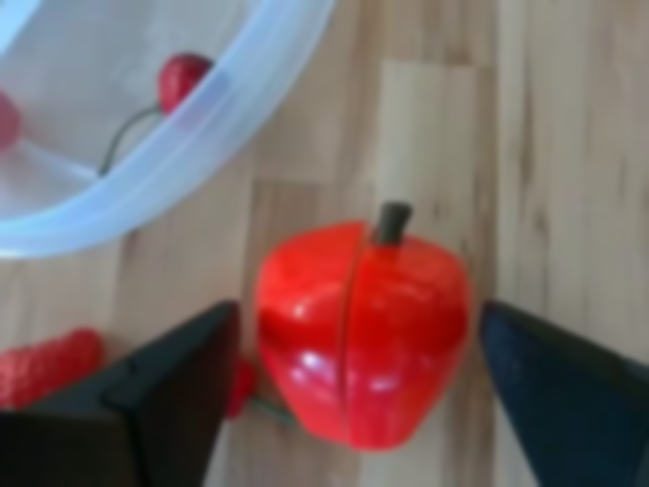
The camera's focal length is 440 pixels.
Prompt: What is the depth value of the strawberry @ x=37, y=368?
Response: 12.3 centimetres

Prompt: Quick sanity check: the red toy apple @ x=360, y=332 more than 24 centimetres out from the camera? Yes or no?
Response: no

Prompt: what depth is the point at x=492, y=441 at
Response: 14.1 centimetres

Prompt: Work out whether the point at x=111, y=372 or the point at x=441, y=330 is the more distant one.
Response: the point at x=441, y=330

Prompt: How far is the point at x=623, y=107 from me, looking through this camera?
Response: 16.0 centimetres

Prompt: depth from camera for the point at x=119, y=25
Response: 16.6 centimetres

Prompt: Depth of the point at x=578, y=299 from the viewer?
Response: 14.8 centimetres

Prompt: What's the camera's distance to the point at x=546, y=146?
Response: 15.8 centimetres

